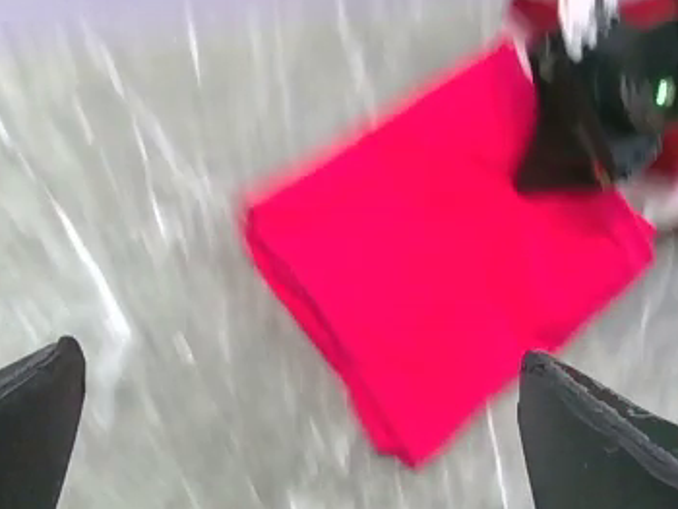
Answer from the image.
Calculate the distance from the surface at (334, 368) to the surface at (186, 469). Roughly is fine. Don't use digits.
One hundred twenty-two millimetres

Where along the depth axis is the surface at (186, 469), counting from the camera? Roughly is fine. Don't use digits.
Four hundred fifty-two millimetres

What's the z-distance of the surface at (243, 469) from the camera? Roughly is fine. Don't use digits.
Four hundred sixty-three millimetres

Which has the larger distance to the camera, the surface at (421, 188) or the surface at (204, 6)?
The surface at (204, 6)

